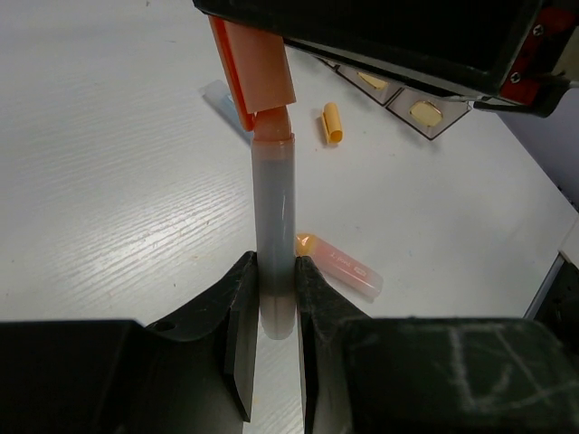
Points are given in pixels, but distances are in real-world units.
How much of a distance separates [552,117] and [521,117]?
0.04m

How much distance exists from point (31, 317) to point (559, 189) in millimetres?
751

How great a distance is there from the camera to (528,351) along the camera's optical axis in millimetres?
33

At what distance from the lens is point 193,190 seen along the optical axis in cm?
29.2

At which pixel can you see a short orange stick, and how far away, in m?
[333, 123], 0.371 m

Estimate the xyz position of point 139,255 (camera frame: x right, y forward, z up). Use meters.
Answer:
(-0.109, 0.253, -0.024)

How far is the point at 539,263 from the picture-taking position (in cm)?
45.9

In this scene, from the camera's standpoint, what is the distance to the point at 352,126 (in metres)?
0.41

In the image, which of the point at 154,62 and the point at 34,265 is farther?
the point at 154,62

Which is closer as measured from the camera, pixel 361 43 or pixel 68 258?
pixel 361 43

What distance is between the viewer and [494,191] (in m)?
0.48

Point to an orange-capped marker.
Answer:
(275, 207)

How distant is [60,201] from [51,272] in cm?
5.2

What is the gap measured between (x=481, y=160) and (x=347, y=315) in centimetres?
50.6

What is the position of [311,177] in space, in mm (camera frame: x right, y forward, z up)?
(20, 353, 44)

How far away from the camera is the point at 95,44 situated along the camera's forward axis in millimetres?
309

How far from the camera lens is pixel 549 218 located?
1.699 ft

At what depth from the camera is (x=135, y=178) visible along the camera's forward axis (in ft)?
0.90

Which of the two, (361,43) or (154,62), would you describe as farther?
(154,62)
